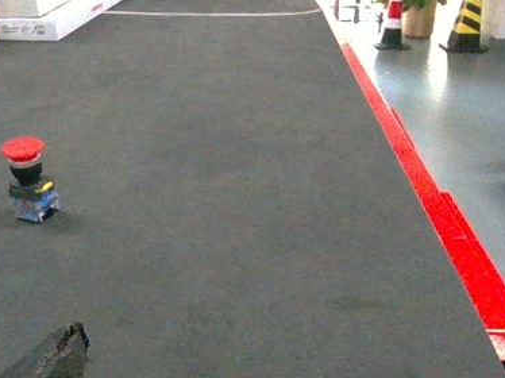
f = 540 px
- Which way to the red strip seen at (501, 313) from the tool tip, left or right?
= right
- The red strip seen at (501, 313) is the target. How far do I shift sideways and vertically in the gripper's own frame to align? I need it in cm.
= right: 19.0, down: 21.6
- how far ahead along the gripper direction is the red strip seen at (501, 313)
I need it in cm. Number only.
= 26.6
